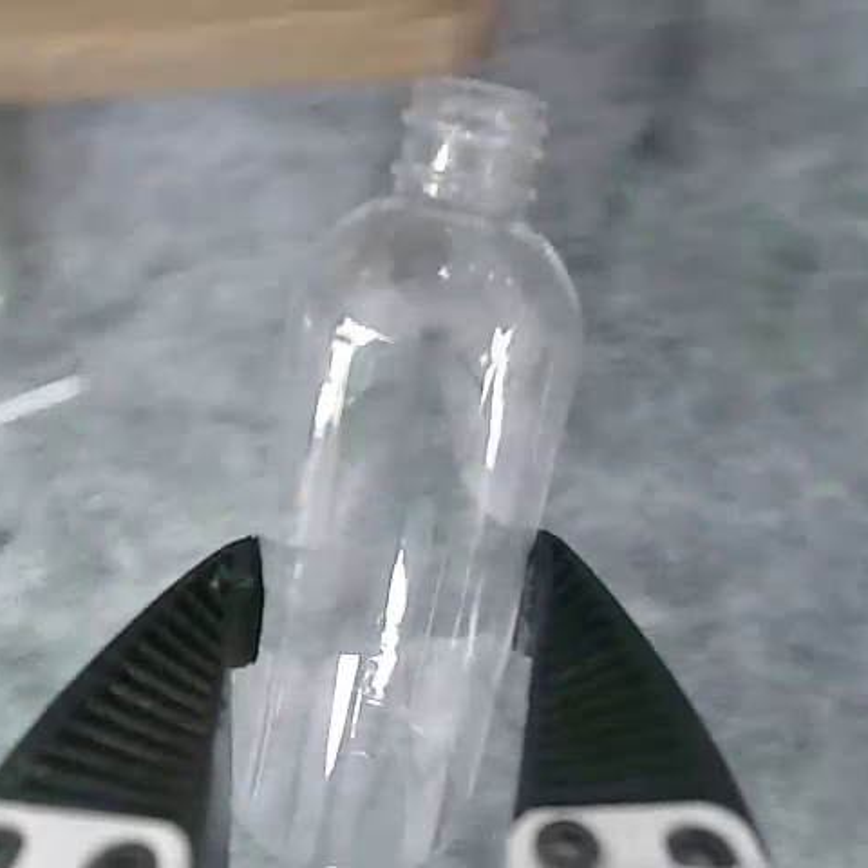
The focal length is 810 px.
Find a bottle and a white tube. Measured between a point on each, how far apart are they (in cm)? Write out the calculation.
Bottle: pixel (433, 366), depth ≈ 12.9 cm
White tube: pixel (71, 387), depth ≈ 14.4 cm
Difference in the image plane ≈ 6.3 cm
Depth difference = 14.4 - 12.9 = 1.5 cm
Straight-line distance = sqrt(difference in the image plane^2 + depth difference^2) = sqrt(6.3^2 + 1.5^2) = 6.5 cm
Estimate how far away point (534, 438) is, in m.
0.137
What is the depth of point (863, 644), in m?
0.150
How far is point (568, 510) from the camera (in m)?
0.143
